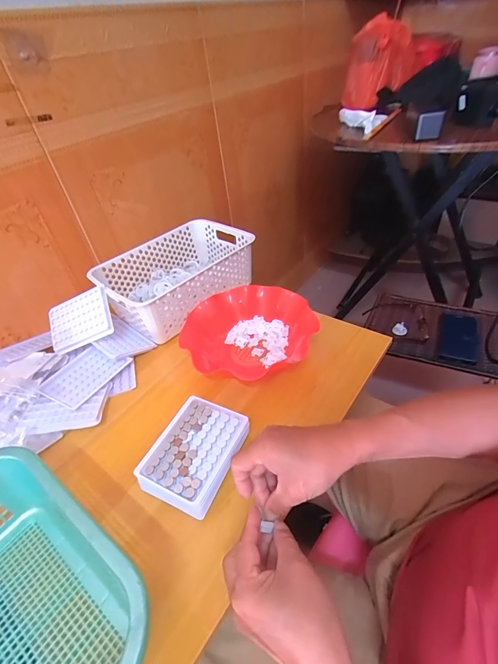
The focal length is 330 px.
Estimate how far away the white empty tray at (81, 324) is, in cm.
60.4
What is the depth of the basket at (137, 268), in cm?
71.0
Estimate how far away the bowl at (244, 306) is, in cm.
59.1
